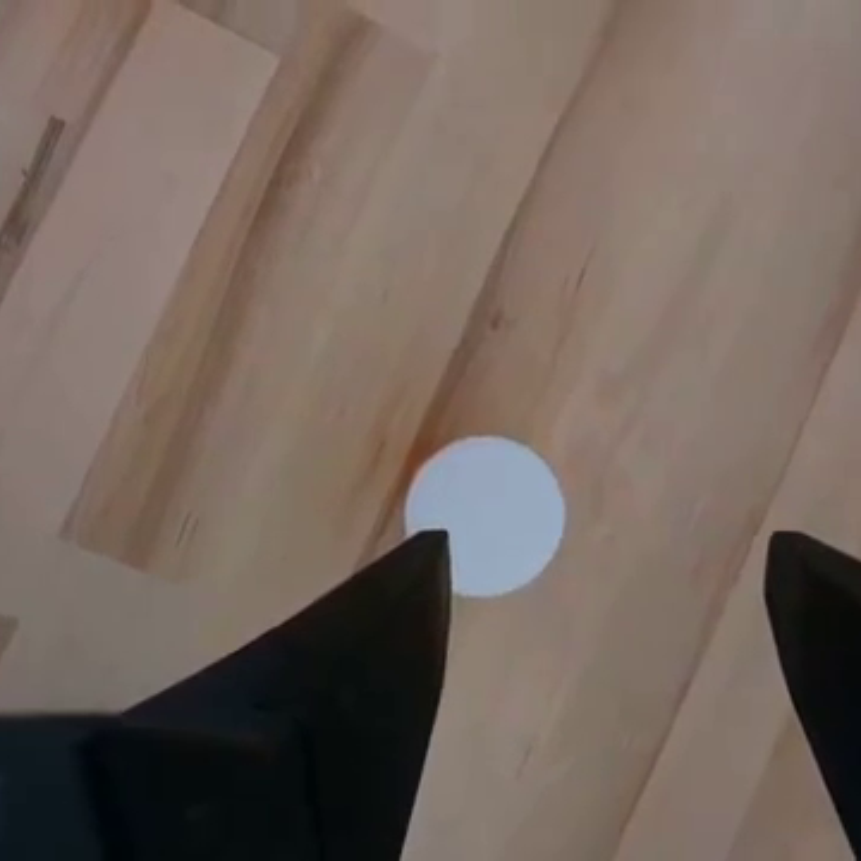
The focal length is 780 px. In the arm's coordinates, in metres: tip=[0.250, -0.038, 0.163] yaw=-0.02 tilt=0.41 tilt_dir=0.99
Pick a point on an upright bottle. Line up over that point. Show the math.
Upright bottle: pixel (489, 513)
Where the gripper would land: (498, 505)
Gap right in the image ≈ -0.002 m
Gap up in the image ≈ -0.002 m
Image right, in the arm's axes = (cos(yaw), sin(yaw)) = (cos(-0.02), sin(-0.02)) = (1.000, -0.020)
Image up, in the arm's axes = (-sin(yaw), cos(yaw)) = (0.020, 1.000)
Move = gap right × image right + gap up × image up = -0.002 × (1.000, -0.020) + (-0.002) × (0.020, 1.000) = (-0.002, -0.002) m
Goal = tip + move = (0.250, -0.038) + (-0.002, -0.002) = (0.248, -0.040) m
Distance to move = √((-0.002)² + (-0.002)²) = 0.003 m
Lined up before the move (within 0.02 m)? 0.003 < 0.02, so yes
